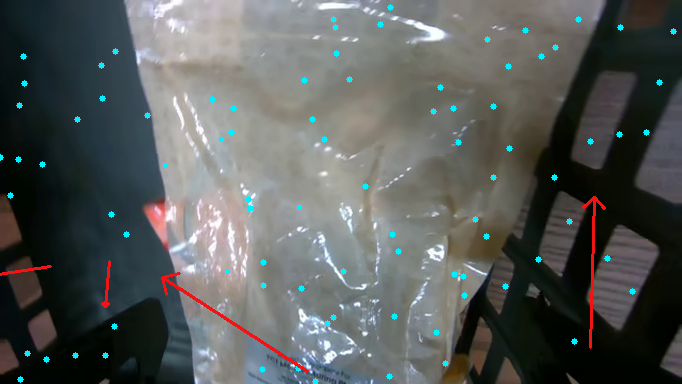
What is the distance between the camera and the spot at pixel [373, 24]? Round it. 12 centimetres
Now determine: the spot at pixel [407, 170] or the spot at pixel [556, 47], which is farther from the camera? the spot at pixel [407, 170]
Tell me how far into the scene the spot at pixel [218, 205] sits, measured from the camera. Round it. 16 centimetres
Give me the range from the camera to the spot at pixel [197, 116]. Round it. 15 centimetres
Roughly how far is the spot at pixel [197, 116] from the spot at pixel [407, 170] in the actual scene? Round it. 9 centimetres
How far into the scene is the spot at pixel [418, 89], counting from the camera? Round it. 13 centimetres
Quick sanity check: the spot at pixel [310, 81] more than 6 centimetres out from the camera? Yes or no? yes
